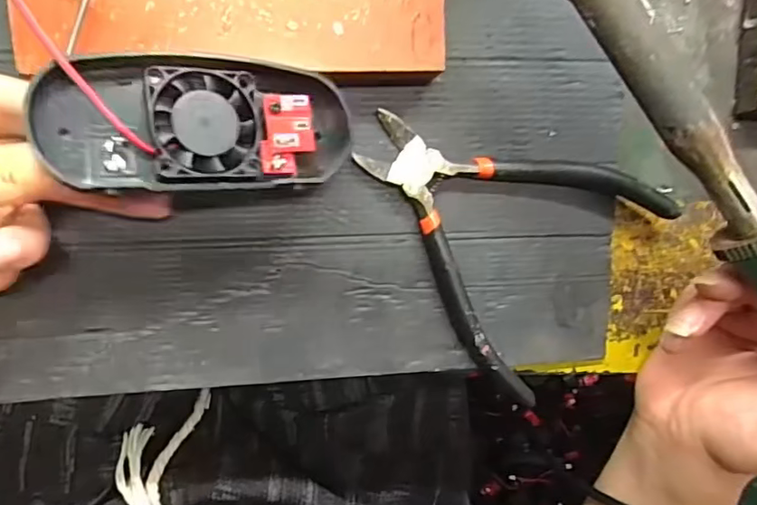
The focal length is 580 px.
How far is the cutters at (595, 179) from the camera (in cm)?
27.0
